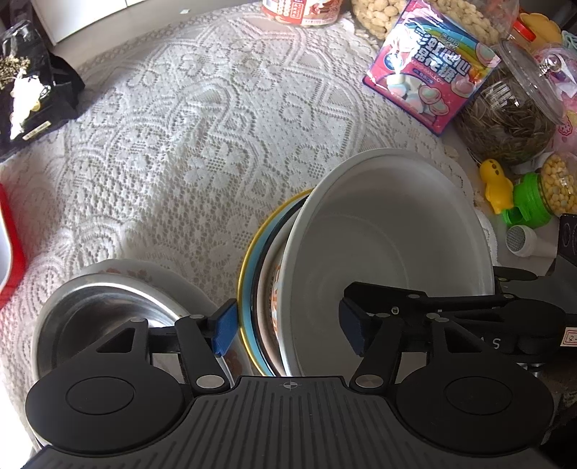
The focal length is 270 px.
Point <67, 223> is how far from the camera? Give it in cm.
20.4 centimeters
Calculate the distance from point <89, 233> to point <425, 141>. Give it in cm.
37.5 centimeters
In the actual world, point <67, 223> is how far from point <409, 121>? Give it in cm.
39.7 centimeters
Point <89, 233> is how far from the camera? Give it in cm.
20.7 centimeters
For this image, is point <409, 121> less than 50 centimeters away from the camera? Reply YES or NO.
YES
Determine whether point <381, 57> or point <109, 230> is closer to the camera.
Point <109, 230>
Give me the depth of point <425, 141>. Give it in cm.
27.7 centimeters
